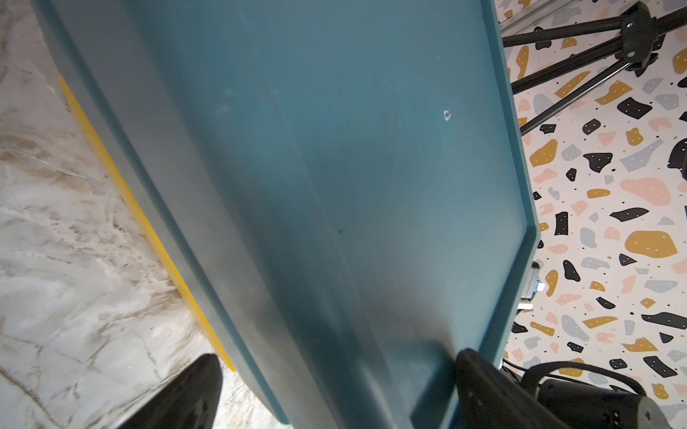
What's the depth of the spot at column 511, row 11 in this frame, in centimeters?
57.5 centimeters.

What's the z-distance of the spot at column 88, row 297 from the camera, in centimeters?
17.6 centimeters.

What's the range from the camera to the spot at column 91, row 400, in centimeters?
17.0 centimeters.

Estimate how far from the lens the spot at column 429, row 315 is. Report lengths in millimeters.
89 millimeters.

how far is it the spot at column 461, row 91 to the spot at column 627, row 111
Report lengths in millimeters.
668 millimeters.

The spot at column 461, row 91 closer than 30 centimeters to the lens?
Yes.

